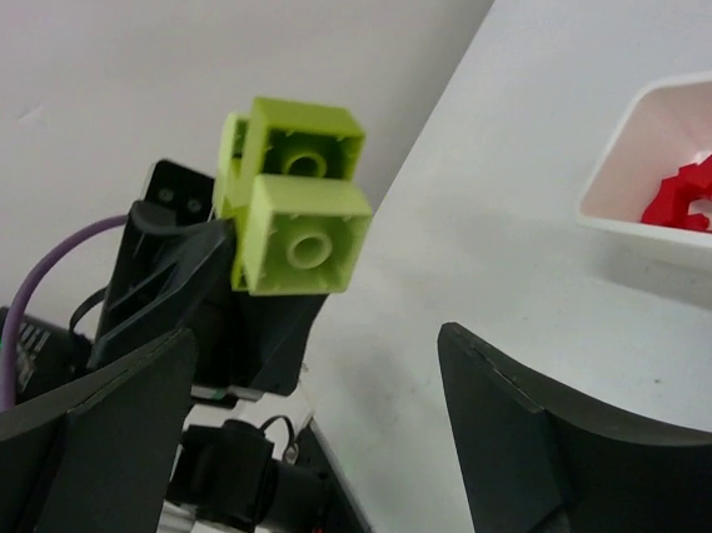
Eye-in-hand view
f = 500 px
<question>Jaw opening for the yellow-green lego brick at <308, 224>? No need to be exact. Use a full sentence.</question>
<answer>The width across the yellow-green lego brick at <308, 224> works out to 4 centimetres.</answer>
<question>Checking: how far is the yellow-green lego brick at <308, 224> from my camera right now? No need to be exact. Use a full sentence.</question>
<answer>The yellow-green lego brick at <308, 224> has a depth from the camera of 14 centimetres.</answer>
